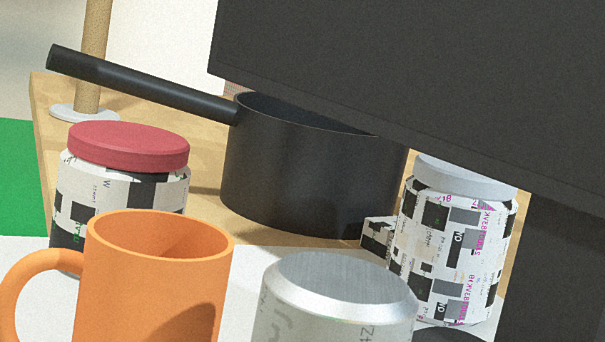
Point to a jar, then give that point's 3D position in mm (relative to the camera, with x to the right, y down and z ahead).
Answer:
(452, 241), at (102, 48, 610)

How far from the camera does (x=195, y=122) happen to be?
1.14 meters

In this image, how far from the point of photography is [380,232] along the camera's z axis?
2.465ft

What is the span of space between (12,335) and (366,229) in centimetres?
40.2

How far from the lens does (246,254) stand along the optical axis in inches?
27.49

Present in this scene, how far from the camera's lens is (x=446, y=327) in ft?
1.98

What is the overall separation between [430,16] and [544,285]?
6.36 inches

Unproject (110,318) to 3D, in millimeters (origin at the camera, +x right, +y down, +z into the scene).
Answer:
(-85, 65, 395)

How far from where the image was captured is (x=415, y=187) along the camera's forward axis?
62.6cm

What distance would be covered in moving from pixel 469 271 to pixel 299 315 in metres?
0.36

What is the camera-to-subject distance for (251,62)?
61.9cm

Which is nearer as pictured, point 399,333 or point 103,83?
point 399,333

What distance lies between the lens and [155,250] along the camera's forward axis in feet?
1.49

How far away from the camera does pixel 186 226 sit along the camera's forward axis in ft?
1.48

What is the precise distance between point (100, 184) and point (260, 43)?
0.473 ft

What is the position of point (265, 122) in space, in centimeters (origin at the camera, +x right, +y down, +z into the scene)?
(-3.2, -4.2, 76.7)

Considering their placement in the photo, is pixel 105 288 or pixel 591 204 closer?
pixel 105 288

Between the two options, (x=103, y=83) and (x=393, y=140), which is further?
(x=103, y=83)

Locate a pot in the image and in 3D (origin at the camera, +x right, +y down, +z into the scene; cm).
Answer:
(273, 153), at (-2.5, -1.5, 76.6)
